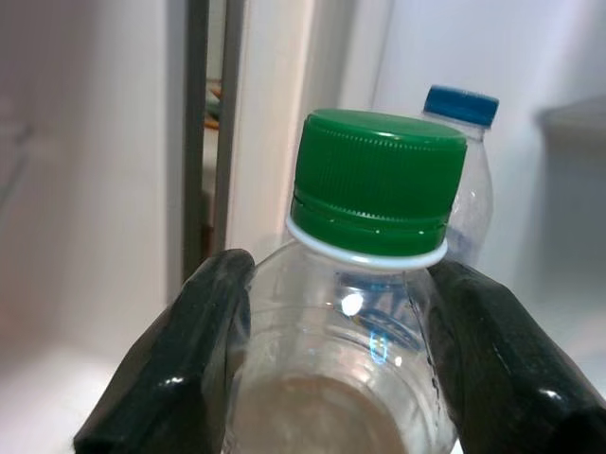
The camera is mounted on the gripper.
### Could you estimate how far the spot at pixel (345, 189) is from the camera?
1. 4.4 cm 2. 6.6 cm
2. 6.6 cm

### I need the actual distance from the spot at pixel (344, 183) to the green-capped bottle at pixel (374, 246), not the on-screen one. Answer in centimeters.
1.3 cm

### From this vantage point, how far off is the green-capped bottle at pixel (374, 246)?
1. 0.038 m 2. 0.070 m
2. 0.070 m

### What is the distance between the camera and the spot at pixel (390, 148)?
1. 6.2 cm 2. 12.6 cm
1. 6.2 cm

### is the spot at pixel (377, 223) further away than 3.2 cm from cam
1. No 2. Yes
2. Yes

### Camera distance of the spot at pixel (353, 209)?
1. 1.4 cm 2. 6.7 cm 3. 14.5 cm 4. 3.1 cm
2. 6.7 cm

